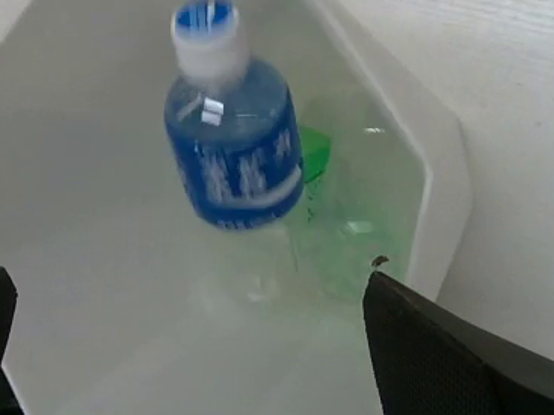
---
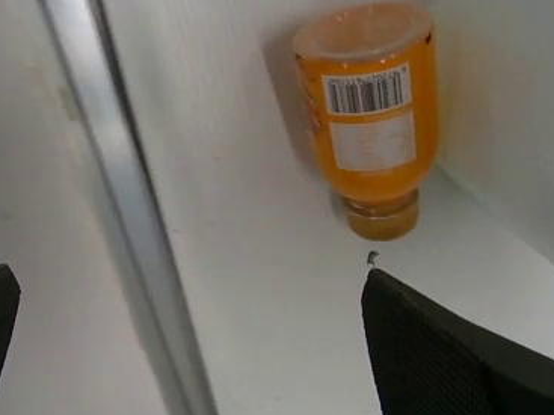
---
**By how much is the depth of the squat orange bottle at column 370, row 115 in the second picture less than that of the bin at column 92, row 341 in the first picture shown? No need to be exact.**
56 mm

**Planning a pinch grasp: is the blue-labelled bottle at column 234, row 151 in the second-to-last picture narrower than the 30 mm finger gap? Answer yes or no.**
no

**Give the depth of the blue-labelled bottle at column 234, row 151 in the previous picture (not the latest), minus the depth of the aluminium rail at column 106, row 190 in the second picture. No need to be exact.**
-45 mm

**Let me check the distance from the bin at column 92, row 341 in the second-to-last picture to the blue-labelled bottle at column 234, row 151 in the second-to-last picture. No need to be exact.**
roughly 129 mm

